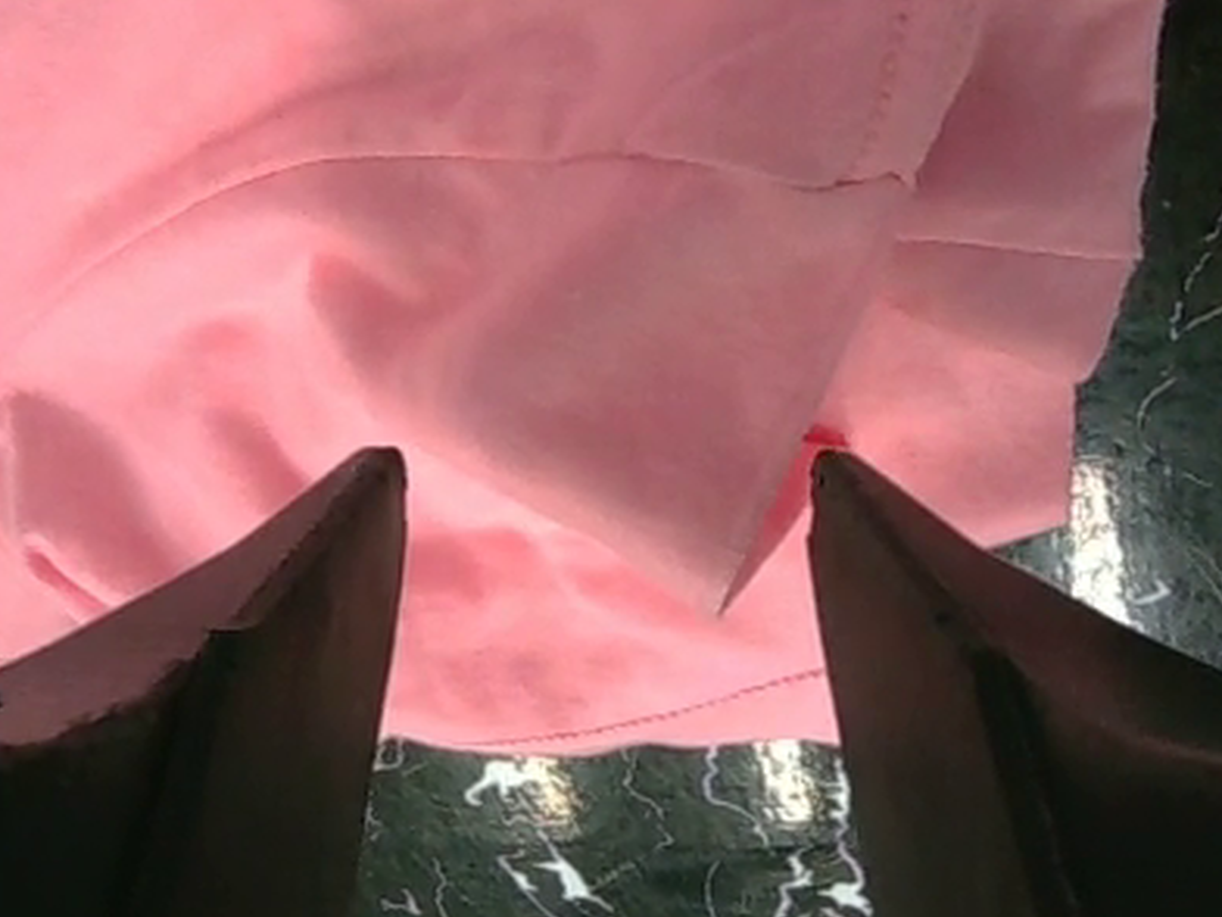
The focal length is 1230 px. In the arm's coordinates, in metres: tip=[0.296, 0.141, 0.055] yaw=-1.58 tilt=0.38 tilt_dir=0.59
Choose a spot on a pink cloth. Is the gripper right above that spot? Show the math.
Pink cloth: pixel (222, 26)
Where the gripper would land: (611, 449)
Gap right in the picture ~ -0.063 m
Gap up in the picture ~ 0.040 m
Picture right, in the arm's axes = (cos(yaw), sin(yaw)) = (cos(-1.58), sin(-1.58)) = (-0.009, -1.000)
Picture up, in the arm's axes = (-sin(yaw), cos(yaw)) = (1.000, -0.009)
Move = gap right * picture right + gap up * picture up = -0.063 * (-0.009, -1.000) + 0.040 * (1.000, -0.009) = (0.041, 0.063) m
Target = tip + move = (0.296, 0.141) + (0.041, 0.063) = (0.337, 0.204) m
Length of the move = sqrt(0.041**2 + 0.063**2) = 0.075 m
Lined up (within 0.02 m)? 0.075 >= 0.02, so no
